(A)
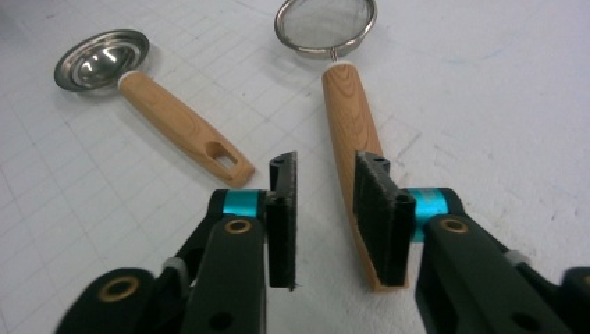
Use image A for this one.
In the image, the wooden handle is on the left.
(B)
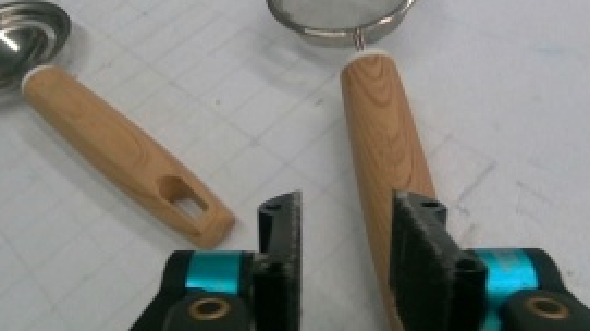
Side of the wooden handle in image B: left.
